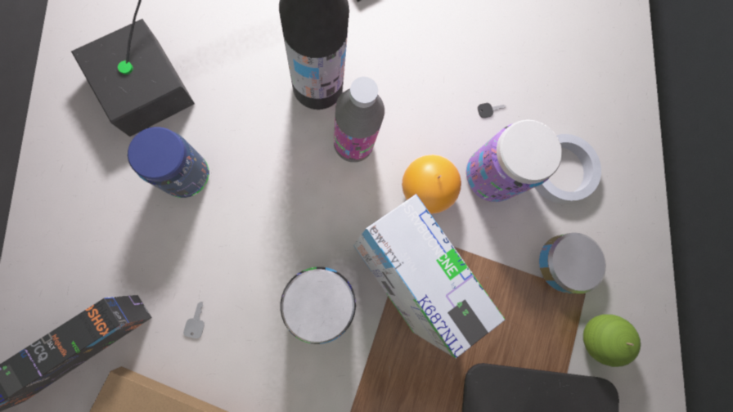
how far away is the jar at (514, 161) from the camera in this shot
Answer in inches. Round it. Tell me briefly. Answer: The distance from the camera to the jar at (514, 161) is 20 inches.
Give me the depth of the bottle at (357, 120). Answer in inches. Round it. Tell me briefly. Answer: The range from the camera to the bottle at (357, 120) is 19 inches.
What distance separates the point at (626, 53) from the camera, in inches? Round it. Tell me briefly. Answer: The distance between the lens and the point at (626, 53) is 27 inches.
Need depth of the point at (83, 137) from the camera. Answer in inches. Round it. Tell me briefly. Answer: Relative to the camera, the point at (83, 137) sits at a depth of 23 inches.
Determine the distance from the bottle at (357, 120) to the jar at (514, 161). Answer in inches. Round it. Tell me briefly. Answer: Between the bottle at (357, 120) and the jar at (514, 161), the distance is 8 inches.
